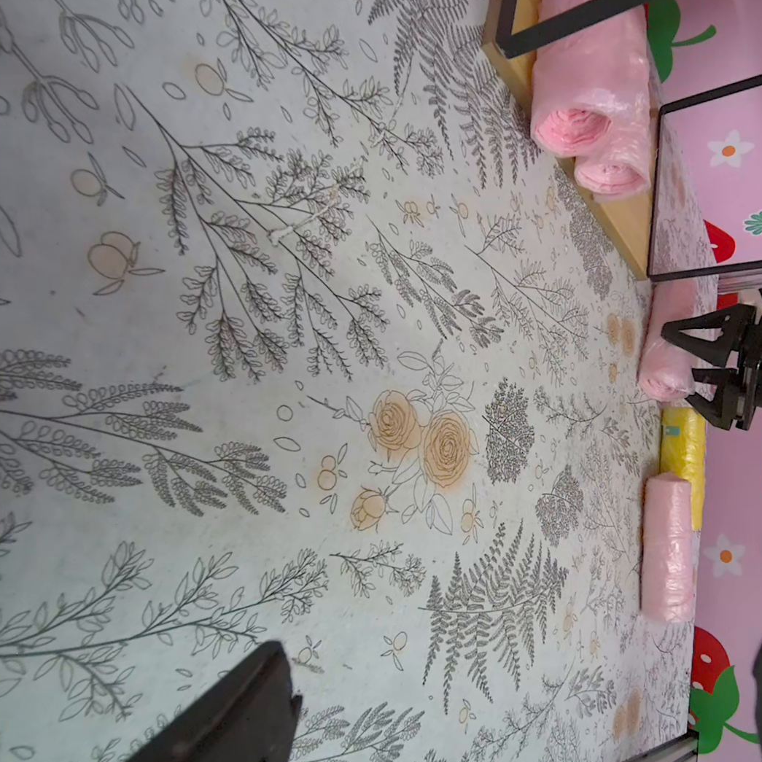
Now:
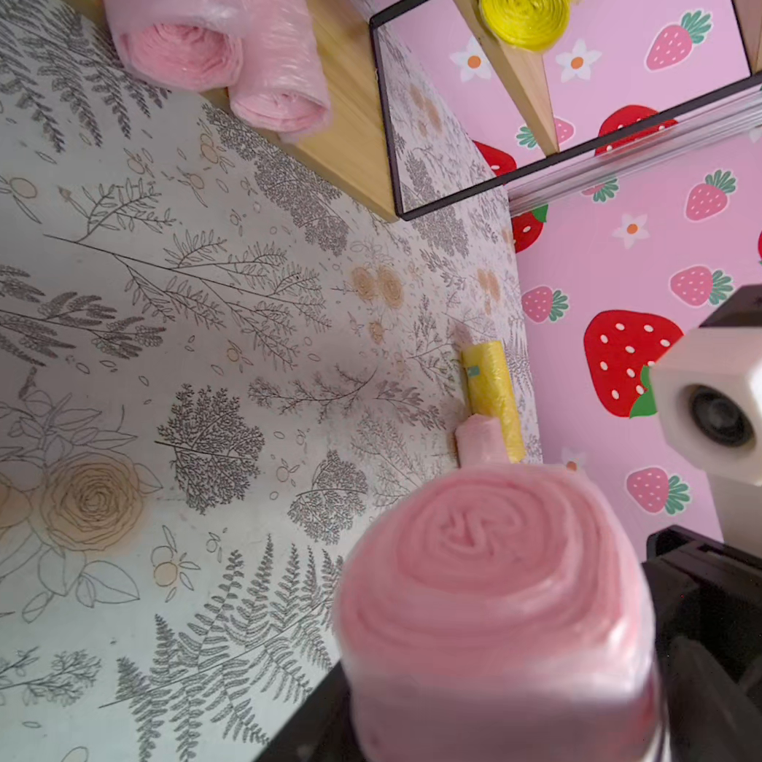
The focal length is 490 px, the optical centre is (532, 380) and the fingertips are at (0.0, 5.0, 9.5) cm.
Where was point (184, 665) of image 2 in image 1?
[461, 601]
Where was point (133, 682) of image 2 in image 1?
[436, 599]
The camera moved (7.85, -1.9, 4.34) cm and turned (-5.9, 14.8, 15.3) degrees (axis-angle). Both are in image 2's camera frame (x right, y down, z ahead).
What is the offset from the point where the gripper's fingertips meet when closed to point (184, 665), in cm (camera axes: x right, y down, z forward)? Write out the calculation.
Match in image 1: (461, 601)
Lens distortion: small
Without the rotation = (461, 601) rotated by (5.9, -14.8, -15.3) degrees = (389, 581)
Parallax in x = 389 - 184 = 205 px
Pixels from centre = 389 - 532 = -143 px
Depth = (focal length * move right - pixels from centre * move ahead) / parallax = (490 * 7.85 - (-143) * 4.34) / 205 = (3846.5 - (-620.62)) / 205 = 4467.12 / 205 = 21.8 cm
Right of the camera ~ -15.5 cm
Down from the camera ~ 11.8 cm
Offset = (right, down, depth) - fingertips = (-15.5, 11.8, 21.8) - (0.0, 5.0, 9.5) = (-15.5, 6.8, 12.3) cm
Between the fingers? no
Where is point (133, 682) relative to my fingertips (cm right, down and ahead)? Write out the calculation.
Match in image 1: (436, 599)
Lens distortion: small
Without the rotation = (436, 599) rotated by (5.9, -14.8, -15.3) degrees = (362, 589)
Parallax in x = 362 - 133 = 229 px
Pixels from centre = 362 - 532 = -170 px
Depth = (focal length * move right - pixels from centre * move ahead) / parallax = (490 * 7.85 - (-170) * 4.34) / 229 = (3846.5 - (-737.8)) / 229 = 4584.3 / 229 = 20.0 cm
Right of the camera ~ -16.4 cm
Down from the camera ~ 11.5 cm
Offset = (right, down, depth) - fingertips = (-16.4, 11.5, 20.0) - (0.0, 5.0, 9.5) = (-16.4, 6.5, 10.5) cm
Between the fingers? no
